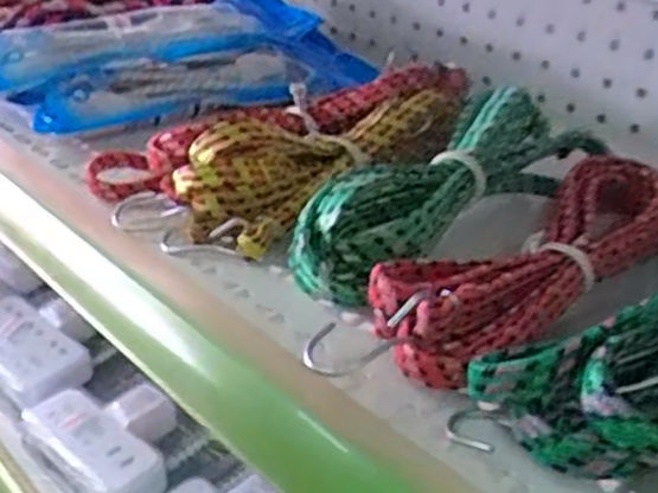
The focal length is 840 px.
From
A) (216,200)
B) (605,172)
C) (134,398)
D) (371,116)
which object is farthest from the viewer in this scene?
(134,398)

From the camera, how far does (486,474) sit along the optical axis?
0.904ft

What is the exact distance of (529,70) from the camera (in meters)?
0.611

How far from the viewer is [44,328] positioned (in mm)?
820

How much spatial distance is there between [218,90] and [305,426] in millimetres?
319

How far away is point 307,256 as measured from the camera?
0.354m

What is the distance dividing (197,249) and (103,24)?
255mm

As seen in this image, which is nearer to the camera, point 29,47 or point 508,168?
point 508,168

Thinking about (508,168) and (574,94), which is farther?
(574,94)

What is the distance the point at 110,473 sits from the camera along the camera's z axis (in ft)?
2.149

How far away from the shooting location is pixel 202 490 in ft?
2.114

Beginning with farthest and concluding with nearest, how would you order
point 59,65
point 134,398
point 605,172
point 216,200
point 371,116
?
point 134,398
point 59,65
point 371,116
point 605,172
point 216,200

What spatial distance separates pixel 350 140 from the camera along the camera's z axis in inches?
18.30

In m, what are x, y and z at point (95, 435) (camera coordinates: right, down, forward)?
(-0.193, 0.156, 0.690)

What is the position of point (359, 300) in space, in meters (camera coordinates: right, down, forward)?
(0.013, 0.023, 0.355)

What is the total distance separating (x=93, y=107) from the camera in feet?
1.680

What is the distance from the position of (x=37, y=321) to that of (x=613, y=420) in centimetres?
68.5

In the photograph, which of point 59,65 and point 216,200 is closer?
point 216,200

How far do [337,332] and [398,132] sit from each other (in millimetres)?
158

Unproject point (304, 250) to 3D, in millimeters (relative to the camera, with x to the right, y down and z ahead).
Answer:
(-11, 2, 354)

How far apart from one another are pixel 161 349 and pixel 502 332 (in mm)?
146

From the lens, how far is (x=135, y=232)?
41.0cm

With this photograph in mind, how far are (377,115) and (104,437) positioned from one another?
0.376 meters
